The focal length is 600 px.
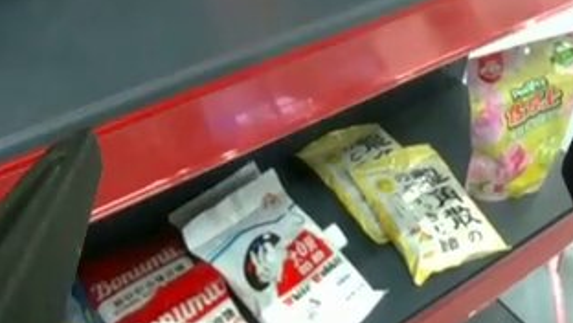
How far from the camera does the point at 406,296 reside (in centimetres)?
68.6

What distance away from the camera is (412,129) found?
2.908 feet

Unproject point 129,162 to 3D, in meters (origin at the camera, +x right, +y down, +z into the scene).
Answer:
(-0.074, 0.001, 0.283)

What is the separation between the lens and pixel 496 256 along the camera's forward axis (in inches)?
28.52

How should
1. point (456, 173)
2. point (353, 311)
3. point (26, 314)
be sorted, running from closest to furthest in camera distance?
point (26, 314) < point (353, 311) < point (456, 173)

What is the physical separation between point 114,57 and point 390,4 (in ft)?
0.502

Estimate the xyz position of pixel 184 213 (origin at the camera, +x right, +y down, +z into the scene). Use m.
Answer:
(-0.126, 0.066, 0.743)

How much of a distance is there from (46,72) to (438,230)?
21.11 inches

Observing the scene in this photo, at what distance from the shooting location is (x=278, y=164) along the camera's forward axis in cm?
83.2

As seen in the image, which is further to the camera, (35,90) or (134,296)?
(134,296)

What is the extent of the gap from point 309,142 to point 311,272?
0.781ft

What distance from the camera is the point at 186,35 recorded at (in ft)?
1.055

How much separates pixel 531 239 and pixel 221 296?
394 mm

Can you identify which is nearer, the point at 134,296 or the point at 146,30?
the point at 146,30

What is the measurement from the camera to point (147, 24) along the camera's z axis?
1.091ft

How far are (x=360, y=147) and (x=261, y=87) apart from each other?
1.785 ft

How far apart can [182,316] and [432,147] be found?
0.439 metres

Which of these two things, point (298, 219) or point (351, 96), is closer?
point (351, 96)

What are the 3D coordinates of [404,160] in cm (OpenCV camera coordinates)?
(16.1, -0.1, 81.2)

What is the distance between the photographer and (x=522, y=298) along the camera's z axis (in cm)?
112.8

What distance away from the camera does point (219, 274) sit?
0.659 m

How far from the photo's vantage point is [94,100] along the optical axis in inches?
11.18

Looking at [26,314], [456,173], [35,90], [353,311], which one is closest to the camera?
[26,314]
